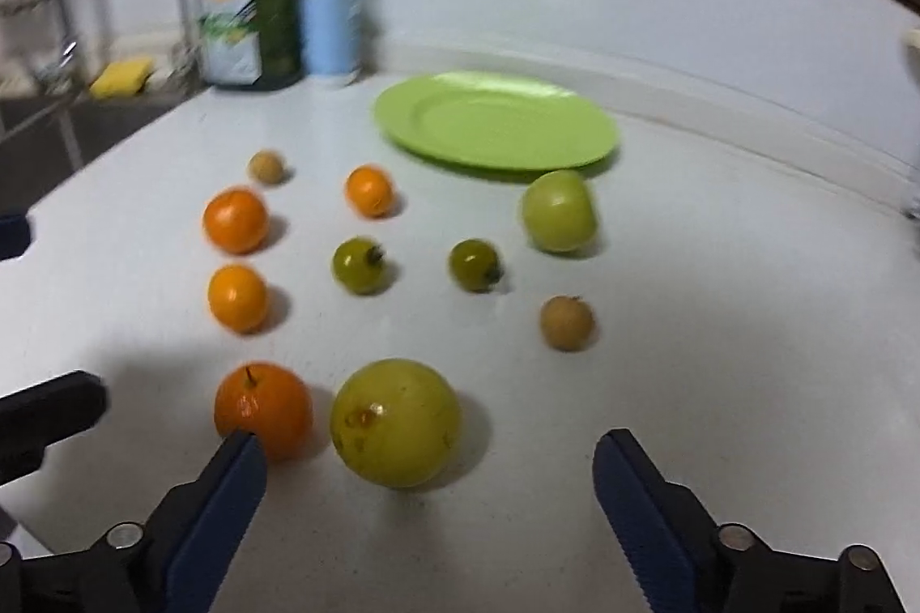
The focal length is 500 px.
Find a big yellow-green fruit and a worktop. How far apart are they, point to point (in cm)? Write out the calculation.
Big yellow-green fruit: pixel (397, 423), depth ≈ 16.0 cm
Worktop: pixel (704, 355), depth ≈ 24.3 cm
Difference in the image plane ≈ 16.2 cm
Depth difference = 24.3 - 16.0 = 8.3 cm
Straight-line distance = √(difference in the image plane² + depth difference²) = √(16.2² + 8.3²) = 18.2 cm
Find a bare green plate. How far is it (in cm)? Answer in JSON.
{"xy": [494, 130], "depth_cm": 42.8}
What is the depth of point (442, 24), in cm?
51.5
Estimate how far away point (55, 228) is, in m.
0.311
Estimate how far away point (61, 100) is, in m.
0.607
